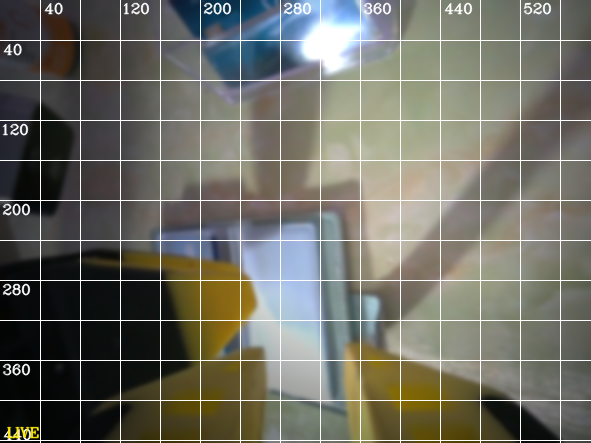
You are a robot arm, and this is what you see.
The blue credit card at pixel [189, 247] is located 16 centimeters from the end effector's fingertips.
